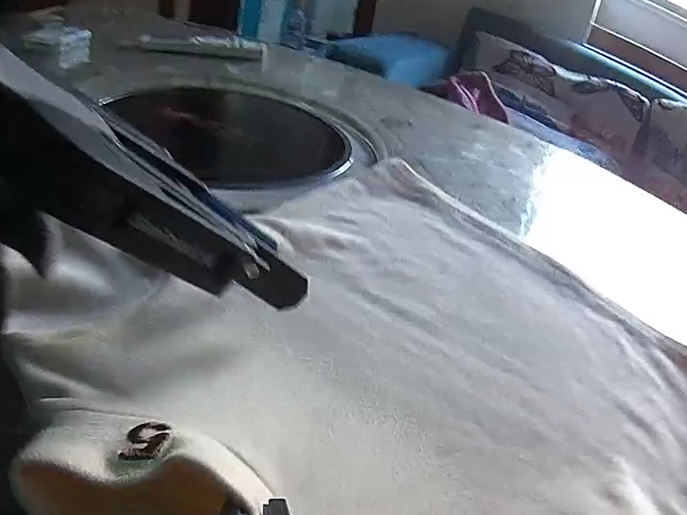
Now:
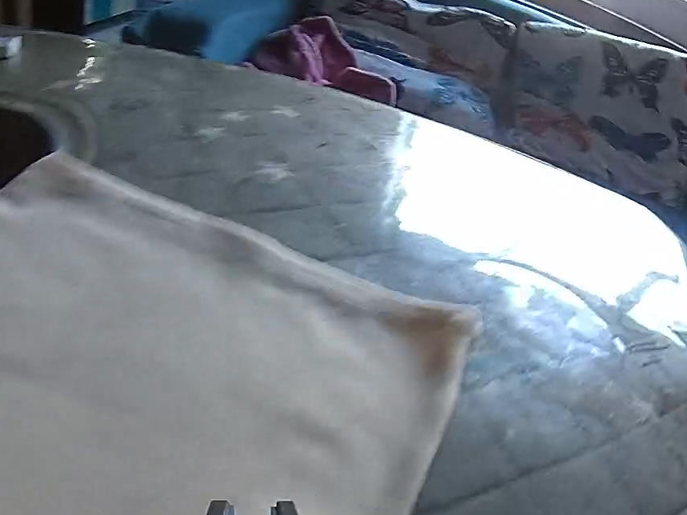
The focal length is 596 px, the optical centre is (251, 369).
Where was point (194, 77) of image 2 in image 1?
[429, 107]
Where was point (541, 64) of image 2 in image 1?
[671, 140]
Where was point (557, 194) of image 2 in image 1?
out of view
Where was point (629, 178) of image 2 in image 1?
out of view
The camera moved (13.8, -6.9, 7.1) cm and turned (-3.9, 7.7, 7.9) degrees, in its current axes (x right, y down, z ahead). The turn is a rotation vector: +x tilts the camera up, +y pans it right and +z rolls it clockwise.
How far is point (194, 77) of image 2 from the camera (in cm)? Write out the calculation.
In image 1: (429, 107)
Lens distortion: too large to triangulate
Depth by eye ≈ 53.4 cm
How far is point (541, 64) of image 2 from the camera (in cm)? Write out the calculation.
In image 1: (671, 140)
Lens distortion: too large to triangulate
Depth by eye ≈ 142.2 cm
